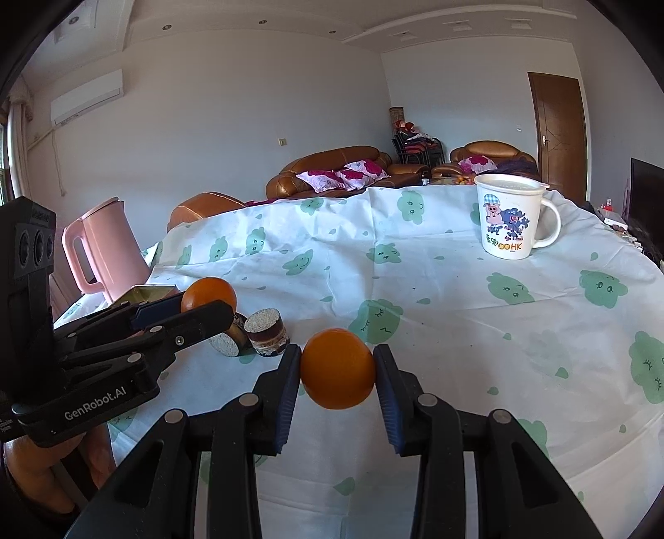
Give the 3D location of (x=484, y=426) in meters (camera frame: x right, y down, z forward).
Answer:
(0.049, 0.046, 0.064)

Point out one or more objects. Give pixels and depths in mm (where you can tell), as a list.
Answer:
- cloud-print tablecloth (436, 290): 248 mm
- pink kettle (106, 245)
- white cartoon mug (508, 216): 241 mm

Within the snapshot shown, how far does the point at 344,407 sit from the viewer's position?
10.8cm

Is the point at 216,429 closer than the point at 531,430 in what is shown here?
Yes

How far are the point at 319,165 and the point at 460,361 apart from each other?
304.2 centimetres

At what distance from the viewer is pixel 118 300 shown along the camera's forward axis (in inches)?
11.59

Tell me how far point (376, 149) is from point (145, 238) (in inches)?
129.60

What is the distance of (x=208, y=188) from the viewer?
2.249 meters

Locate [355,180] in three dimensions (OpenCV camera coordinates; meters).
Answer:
(0.227, -1.174, 2.668)

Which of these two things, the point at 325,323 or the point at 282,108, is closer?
the point at 325,323

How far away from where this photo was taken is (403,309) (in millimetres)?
229

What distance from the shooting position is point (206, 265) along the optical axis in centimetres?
44.7

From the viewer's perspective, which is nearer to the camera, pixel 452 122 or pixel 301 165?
pixel 301 165

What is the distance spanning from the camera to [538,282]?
21.8cm

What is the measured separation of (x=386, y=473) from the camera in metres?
0.111

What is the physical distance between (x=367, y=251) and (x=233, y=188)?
258.0cm

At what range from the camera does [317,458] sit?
0.416 ft

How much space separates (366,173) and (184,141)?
6.910 ft
